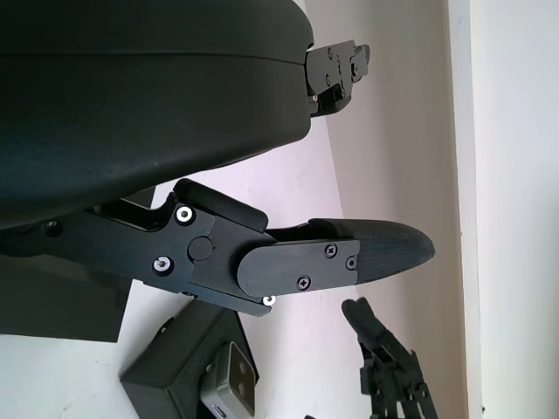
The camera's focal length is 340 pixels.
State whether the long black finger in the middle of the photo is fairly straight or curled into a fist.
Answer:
Fairly straight
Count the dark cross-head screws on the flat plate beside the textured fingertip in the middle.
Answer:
Three
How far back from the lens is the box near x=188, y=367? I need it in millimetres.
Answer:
roughly 178 millimetres
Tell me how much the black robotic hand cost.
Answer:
The photo can't show what the black robotic hand cost.
